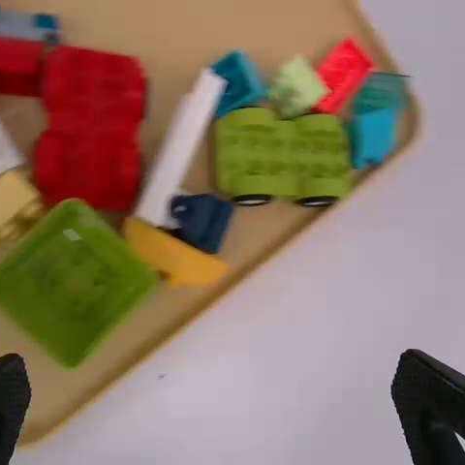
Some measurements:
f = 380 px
How far apart are the jaw tips and the yellow block @ 186,265?
(1) 20 centimetres
(2) 12 centimetres
(3) 31 centimetres
(4) 50 centimetres
2
